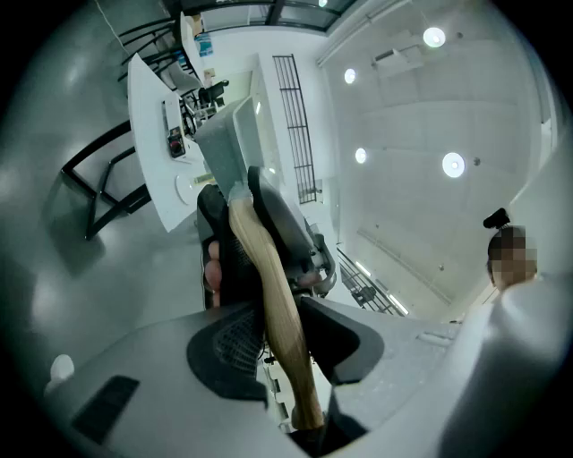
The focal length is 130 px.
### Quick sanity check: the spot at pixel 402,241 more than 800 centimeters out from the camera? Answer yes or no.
No.

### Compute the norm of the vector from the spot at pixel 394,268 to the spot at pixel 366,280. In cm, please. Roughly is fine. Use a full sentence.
The distance separating the spot at pixel 394,268 and the spot at pixel 366,280 is roughly 141 centimeters.

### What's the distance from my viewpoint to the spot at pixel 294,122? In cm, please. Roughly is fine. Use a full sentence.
The camera is separated from the spot at pixel 294,122 by 388 centimeters.

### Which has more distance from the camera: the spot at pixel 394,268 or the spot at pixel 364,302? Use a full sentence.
Measured from the camera, the farther of the spot at pixel 364,302 and the spot at pixel 394,268 is the spot at pixel 394,268.

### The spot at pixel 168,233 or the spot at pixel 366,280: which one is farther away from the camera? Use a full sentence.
Measured from the camera, the farther of the spot at pixel 168,233 and the spot at pixel 366,280 is the spot at pixel 366,280.

